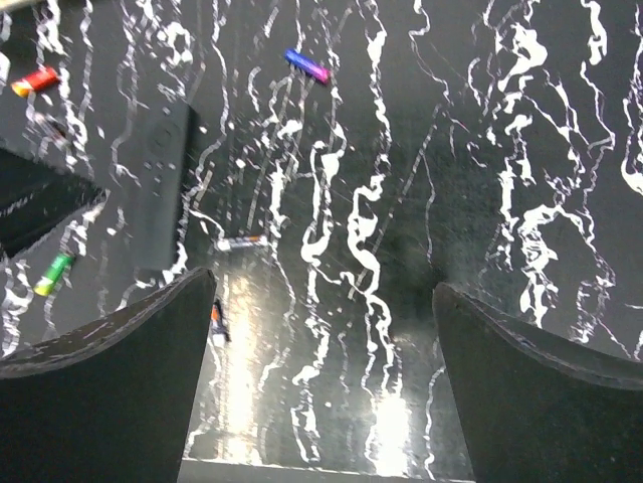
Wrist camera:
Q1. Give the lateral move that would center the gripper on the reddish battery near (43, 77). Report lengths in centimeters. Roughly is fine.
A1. Left by 27 centimeters

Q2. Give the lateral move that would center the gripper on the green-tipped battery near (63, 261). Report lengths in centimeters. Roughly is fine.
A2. Left by 24 centimeters

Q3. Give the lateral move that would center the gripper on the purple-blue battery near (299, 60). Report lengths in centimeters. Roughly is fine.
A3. Left by 2 centimeters

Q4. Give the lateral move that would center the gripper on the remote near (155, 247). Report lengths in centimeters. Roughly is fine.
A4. Left by 15 centimeters

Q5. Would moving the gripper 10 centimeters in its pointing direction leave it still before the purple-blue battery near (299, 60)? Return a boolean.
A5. True

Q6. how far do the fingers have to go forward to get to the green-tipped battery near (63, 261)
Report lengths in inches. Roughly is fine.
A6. 5 inches

